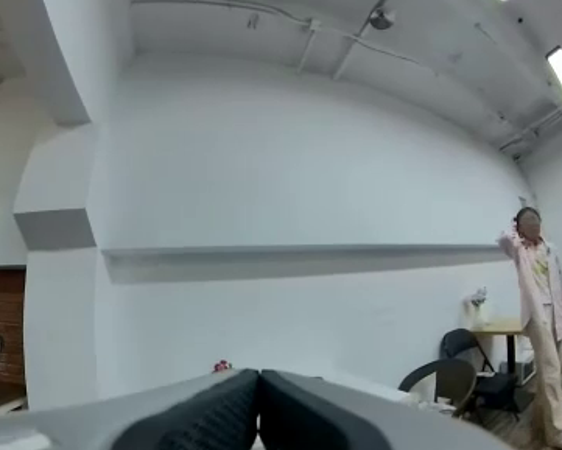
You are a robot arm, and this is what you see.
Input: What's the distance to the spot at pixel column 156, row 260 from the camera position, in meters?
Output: ~1.177 m
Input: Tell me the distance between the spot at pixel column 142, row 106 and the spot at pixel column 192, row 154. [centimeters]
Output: ~54.0 cm
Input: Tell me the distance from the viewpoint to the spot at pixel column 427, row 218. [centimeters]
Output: ~174.1 cm
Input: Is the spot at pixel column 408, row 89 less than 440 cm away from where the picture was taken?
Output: yes
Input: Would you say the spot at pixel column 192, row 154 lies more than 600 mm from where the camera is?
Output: yes
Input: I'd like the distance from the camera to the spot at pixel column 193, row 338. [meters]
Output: ~1.091 m
